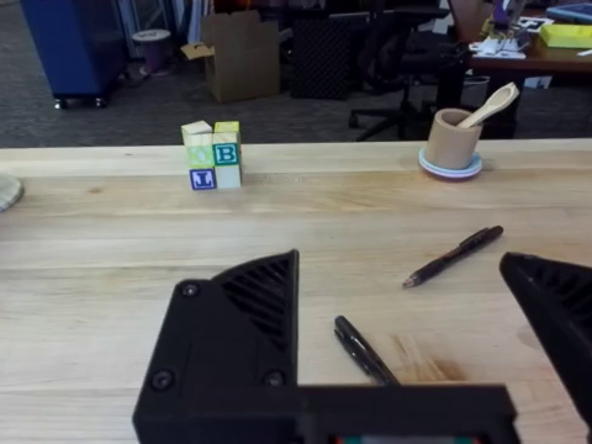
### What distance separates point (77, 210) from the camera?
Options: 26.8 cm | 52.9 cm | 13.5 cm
52.9 cm

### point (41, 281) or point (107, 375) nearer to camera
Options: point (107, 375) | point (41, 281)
point (107, 375)

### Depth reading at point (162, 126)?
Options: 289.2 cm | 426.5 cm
289.2 cm

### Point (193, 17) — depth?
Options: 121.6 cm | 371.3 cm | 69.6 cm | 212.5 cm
371.3 cm

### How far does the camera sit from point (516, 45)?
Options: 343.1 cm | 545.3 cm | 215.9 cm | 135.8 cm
135.8 cm

